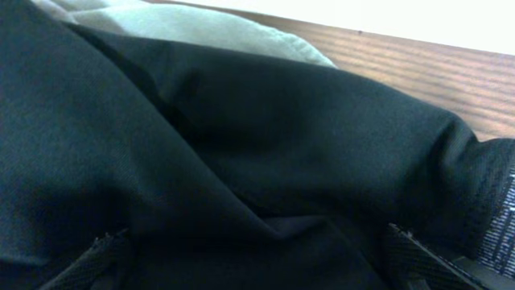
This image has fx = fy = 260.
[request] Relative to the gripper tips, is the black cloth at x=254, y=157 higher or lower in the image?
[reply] higher
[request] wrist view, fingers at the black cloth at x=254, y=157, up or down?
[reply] up
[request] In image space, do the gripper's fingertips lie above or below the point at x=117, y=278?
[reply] above
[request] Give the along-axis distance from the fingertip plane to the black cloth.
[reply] 2.8 cm
